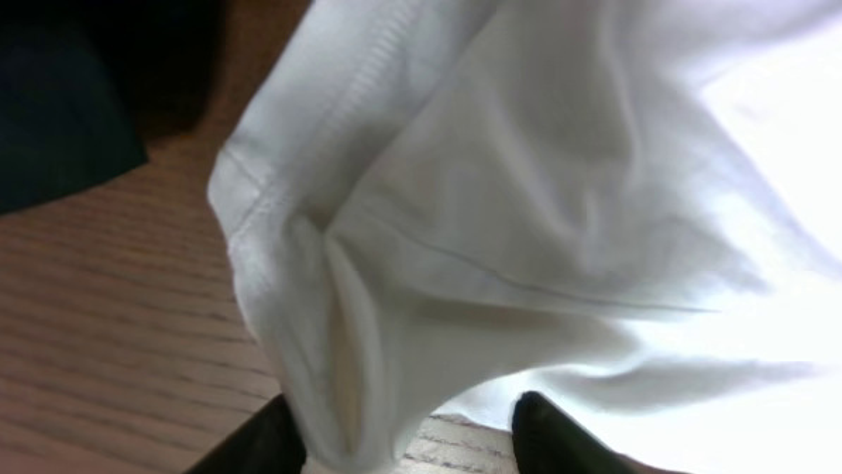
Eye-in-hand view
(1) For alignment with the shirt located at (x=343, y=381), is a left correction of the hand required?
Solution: Yes
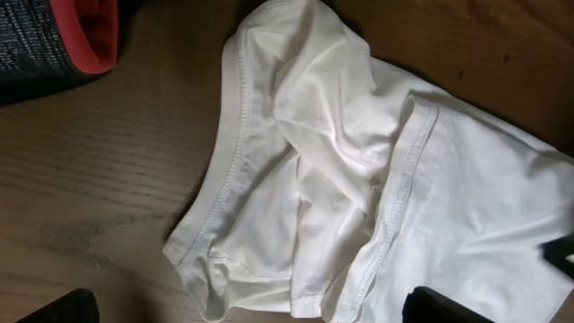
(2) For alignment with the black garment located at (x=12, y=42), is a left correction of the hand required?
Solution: Yes
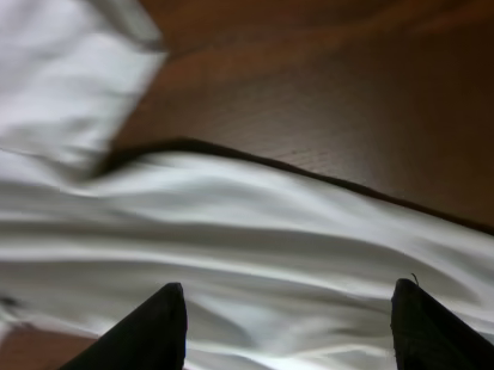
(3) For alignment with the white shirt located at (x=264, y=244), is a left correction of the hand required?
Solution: Yes
